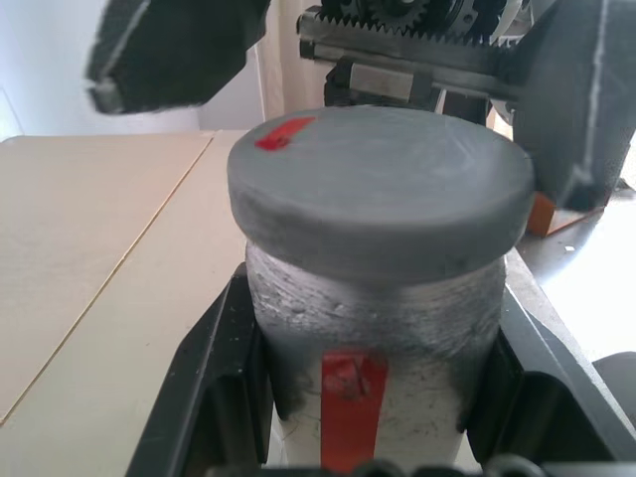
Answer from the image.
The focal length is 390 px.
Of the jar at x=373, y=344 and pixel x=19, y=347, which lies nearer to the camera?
the jar at x=373, y=344
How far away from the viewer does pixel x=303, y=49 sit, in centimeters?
11.2 cm
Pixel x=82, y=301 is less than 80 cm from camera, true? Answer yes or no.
yes
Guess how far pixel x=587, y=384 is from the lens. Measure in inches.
2.3 in
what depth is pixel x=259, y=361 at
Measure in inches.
2.6 in
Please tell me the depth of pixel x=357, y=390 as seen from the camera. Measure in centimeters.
6.0 cm
